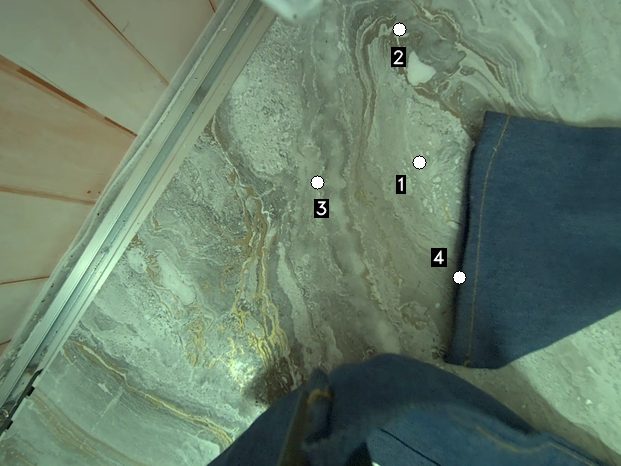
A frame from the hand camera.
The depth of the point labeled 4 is 20.1cm.
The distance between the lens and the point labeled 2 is 20.4cm.
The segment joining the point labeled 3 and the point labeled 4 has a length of 11.8cm.
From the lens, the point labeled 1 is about 20.3cm away.
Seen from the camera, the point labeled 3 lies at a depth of 20.6cm.
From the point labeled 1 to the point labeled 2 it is 8.8cm.
